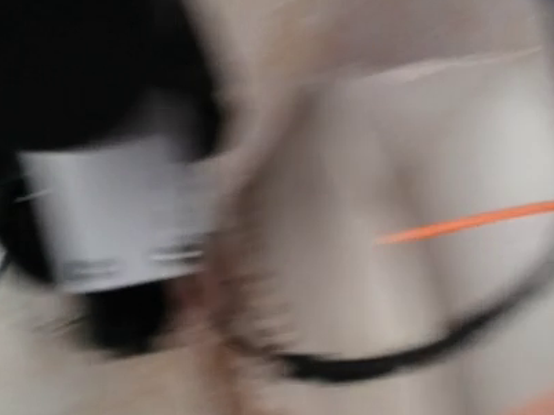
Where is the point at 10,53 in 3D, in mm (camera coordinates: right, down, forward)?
(-52, -30, 132)

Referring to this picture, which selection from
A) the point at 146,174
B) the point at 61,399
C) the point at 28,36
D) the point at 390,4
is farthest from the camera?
the point at 390,4

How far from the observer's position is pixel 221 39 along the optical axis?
1.911 ft

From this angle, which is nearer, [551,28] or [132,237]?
[132,237]

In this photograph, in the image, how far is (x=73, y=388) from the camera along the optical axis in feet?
1.42

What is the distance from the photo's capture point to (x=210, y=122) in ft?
0.83

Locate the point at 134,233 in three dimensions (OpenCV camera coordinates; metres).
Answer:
(-0.041, 0.008, 0.203)

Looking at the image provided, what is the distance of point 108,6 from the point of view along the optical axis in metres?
0.13

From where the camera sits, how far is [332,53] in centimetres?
61.4

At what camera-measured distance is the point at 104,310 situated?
20.5cm

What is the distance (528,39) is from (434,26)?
0.12 m

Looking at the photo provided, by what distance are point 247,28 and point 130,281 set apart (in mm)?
428

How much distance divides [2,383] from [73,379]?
4.5 cm

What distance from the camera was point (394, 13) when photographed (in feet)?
2.17

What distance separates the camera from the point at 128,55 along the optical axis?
0.14m

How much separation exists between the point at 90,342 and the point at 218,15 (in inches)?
17.29

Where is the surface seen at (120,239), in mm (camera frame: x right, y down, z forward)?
(-45, 9, 201)

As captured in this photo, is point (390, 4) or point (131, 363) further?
point (390, 4)

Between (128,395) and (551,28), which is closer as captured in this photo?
(128,395)

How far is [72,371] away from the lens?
1.429 ft

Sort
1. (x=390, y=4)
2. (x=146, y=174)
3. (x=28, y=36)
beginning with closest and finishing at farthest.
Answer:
(x=28, y=36) → (x=146, y=174) → (x=390, y=4)

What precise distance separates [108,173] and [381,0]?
530 mm

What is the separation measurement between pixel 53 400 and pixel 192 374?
0.301ft
